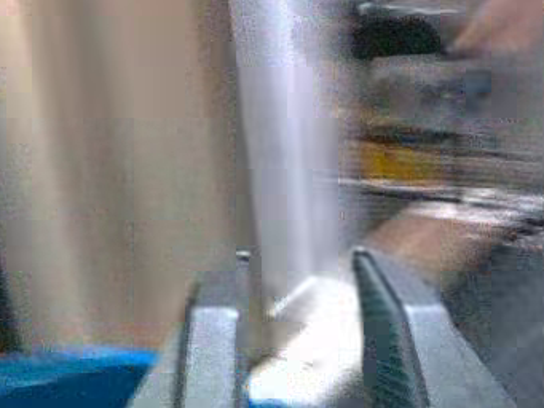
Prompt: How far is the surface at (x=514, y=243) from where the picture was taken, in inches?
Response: 15.1 inches

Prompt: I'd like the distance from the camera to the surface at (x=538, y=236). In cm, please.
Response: 37.5 centimeters

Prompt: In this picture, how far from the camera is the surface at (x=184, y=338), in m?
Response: 0.082 meters

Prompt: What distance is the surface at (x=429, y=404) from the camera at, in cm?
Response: 7.5 centimeters

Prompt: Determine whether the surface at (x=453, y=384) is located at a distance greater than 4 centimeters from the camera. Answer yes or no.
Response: Yes

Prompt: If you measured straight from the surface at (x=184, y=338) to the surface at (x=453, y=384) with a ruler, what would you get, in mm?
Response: 33 millimeters

